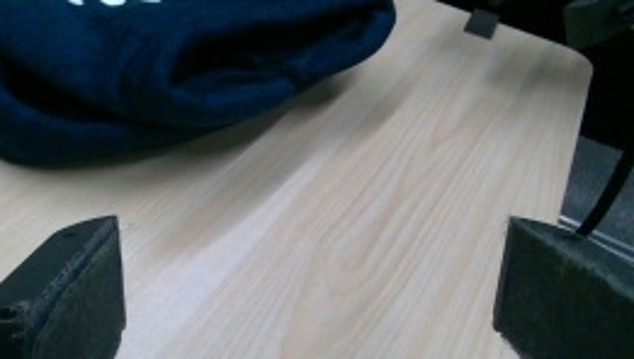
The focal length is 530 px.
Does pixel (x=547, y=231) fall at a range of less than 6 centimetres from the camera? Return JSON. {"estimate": false}
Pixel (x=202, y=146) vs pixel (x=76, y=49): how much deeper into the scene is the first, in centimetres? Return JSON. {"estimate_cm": 3.6}
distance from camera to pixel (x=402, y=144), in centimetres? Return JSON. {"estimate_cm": 27.9}
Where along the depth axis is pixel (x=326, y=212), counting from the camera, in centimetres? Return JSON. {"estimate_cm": 22.8}
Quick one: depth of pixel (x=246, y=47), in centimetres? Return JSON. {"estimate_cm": 23.5}
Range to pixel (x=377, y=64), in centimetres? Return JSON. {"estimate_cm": 34.0}
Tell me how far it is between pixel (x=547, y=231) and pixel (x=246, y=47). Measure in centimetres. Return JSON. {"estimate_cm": 17.2}
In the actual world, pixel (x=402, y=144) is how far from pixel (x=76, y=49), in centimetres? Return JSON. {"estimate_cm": 16.1}
